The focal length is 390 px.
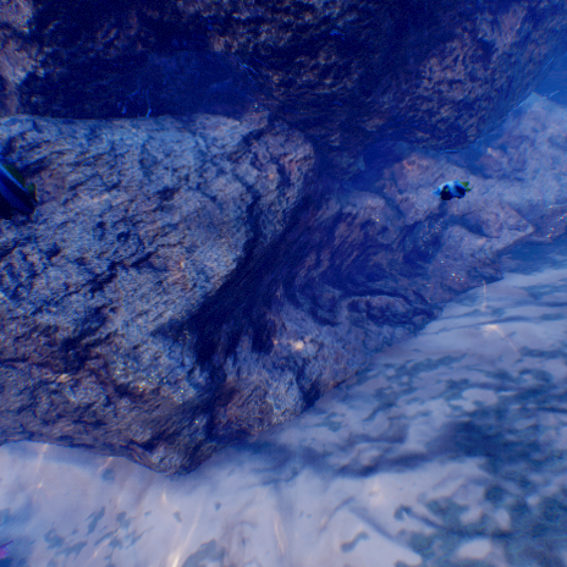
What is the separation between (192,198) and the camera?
4.00 meters

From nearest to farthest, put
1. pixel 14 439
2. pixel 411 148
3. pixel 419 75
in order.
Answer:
pixel 419 75
pixel 14 439
pixel 411 148

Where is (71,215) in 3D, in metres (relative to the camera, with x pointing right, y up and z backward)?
(-1.93, 0.63, -3.52)

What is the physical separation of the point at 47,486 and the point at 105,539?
1.21 metres

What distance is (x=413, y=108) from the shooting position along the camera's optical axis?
4661 millimetres

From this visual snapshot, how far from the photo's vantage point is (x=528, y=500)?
2638 millimetres

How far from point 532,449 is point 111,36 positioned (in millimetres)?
4643

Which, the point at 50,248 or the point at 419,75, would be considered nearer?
the point at 50,248

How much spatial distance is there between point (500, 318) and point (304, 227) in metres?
2.62

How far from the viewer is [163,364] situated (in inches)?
151

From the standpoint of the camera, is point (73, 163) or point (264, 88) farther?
point (264, 88)

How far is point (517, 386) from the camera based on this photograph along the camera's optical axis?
11.8 feet

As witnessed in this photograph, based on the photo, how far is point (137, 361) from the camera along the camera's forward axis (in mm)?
3806

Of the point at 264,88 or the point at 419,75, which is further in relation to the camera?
the point at 419,75

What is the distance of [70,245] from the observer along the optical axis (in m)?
3.49

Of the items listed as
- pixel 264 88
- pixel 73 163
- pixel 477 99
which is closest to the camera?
pixel 73 163

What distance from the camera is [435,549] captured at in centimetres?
263

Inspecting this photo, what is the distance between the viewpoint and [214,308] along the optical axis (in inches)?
167

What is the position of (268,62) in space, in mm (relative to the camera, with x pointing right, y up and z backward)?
(-144, 2053, -3506)

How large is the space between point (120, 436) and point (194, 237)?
2365mm

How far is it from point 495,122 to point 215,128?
4.26 m

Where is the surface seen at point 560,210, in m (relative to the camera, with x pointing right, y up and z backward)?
(4.36, 1.17, -6.13)

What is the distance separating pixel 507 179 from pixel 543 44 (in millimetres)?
2080
